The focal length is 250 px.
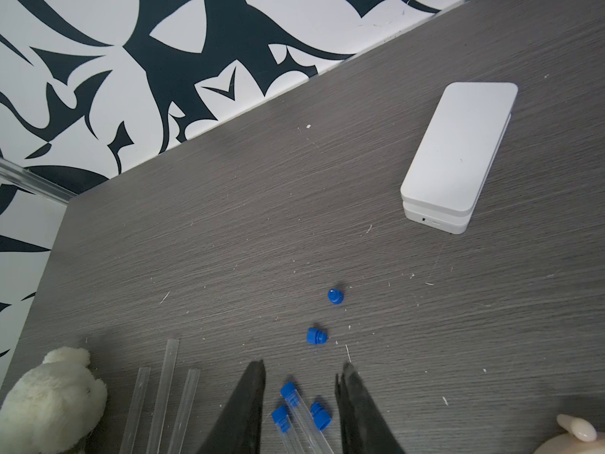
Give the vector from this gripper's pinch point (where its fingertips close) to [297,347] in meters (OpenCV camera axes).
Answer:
(-0.010, 0.083, 0.208)

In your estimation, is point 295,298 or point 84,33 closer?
point 295,298

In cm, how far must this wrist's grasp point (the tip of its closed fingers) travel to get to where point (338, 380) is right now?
20.4

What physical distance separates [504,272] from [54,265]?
0.940m

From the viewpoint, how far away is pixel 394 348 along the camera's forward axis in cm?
25.7

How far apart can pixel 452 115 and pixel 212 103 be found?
0.470 meters

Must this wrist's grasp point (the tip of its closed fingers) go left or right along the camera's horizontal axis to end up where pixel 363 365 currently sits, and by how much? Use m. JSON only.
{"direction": "right", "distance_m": 0.061}

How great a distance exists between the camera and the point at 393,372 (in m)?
0.250

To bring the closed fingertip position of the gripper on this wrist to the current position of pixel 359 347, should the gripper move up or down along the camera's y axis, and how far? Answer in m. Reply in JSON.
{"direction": "down", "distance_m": 0.071}

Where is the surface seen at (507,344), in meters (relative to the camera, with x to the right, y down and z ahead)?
(0.183, 0.098, 0.220)

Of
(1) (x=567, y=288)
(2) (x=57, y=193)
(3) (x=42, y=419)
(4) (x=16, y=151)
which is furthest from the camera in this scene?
(2) (x=57, y=193)

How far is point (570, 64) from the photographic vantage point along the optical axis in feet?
0.954

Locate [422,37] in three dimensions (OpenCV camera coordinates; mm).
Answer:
(196, -288, 411)

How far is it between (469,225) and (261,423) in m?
0.286

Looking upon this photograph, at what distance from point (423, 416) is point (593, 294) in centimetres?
17.5

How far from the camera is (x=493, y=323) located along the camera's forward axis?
0.753 ft

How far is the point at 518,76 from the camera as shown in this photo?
313 millimetres

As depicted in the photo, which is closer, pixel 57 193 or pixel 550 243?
pixel 550 243

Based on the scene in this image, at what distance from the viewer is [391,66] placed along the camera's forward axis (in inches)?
16.41

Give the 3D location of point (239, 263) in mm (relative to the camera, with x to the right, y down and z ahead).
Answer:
(-97, 53, 393)

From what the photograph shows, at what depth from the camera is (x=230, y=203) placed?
0.459 m

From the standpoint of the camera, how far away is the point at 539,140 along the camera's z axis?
10.74 inches

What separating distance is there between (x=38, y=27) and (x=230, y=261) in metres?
0.477

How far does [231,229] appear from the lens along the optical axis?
16.91 inches

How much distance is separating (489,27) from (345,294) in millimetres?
413

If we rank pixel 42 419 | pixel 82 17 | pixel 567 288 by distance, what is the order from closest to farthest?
pixel 567 288
pixel 42 419
pixel 82 17
